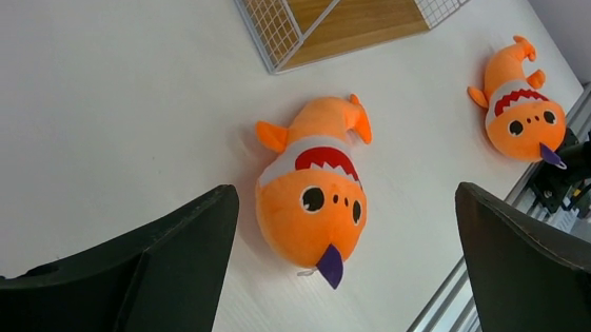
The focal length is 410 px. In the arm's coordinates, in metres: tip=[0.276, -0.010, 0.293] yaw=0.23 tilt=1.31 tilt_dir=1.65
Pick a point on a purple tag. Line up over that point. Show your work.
Purple tag: pixel (331, 267)
Where the gripper would land: (195, 266)
Gap right in the image ≈ 0.100 m
Gap up in the image ≈ -0.002 m
Image right, in the arm's axes = (cos(yaw), sin(yaw)) = (cos(0.23), sin(0.23)) = (0.974, 0.228)
Image up, in the arm's axes = (-sin(yaw), cos(yaw)) = (-0.228, 0.974)
Move = gap right × image right + gap up × image up = 0.100 × (0.974, 0.228) + (-0.002) × (-0.228, 0.974) = (0.098, 0.021) m
Goal = tip + move = (0.276, -0.010) + (0.098, 0.021) = (0.374, 0.011) m
Distance to move = √(0.098² + 0.021²) = 0.100 m
Already lined up (within 0.02 m)? 0.100 ≥ 0.02, so no
